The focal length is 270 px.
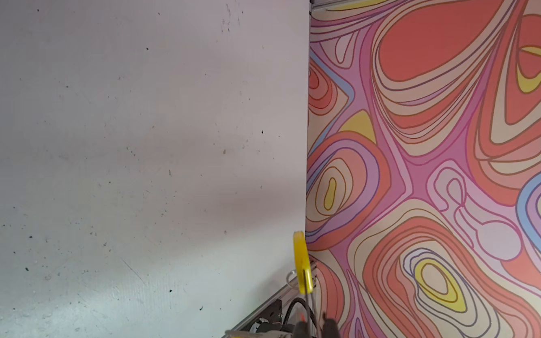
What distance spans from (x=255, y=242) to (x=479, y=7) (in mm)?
710

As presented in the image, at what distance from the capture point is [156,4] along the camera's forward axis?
0.40 m

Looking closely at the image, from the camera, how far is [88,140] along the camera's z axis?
33.7 cm

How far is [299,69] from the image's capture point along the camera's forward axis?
2.326ft

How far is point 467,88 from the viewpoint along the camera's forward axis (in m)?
0.59

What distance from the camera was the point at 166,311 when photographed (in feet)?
1.38

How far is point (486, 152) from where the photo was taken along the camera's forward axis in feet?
1.85

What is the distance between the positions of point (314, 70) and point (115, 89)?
0.59 metres

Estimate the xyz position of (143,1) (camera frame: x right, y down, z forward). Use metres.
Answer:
(-0.154, -0.195, 0.383)

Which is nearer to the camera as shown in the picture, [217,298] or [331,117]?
[217,298]

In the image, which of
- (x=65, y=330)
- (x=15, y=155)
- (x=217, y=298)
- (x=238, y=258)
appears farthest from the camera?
(x=238, y=258)

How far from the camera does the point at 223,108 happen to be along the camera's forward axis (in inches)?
19.63

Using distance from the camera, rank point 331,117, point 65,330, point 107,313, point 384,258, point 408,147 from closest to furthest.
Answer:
point 65,330, point 107,313, point 408,147, point 384,258, point 331,117

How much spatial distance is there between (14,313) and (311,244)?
0.68 metres

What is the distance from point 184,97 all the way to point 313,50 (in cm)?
51.7

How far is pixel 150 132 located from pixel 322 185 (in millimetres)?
536

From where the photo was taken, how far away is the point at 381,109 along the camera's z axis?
27.75 inches

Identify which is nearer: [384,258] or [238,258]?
[238,258]

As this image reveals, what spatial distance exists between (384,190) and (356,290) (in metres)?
0.30

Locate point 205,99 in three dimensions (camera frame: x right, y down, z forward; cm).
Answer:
(-10.0, -10.2, 46.5)

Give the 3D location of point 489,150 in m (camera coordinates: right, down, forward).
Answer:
(0.509, -0.041, 0.561)

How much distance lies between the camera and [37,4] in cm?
30.3

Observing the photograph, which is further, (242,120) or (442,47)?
(442,47)
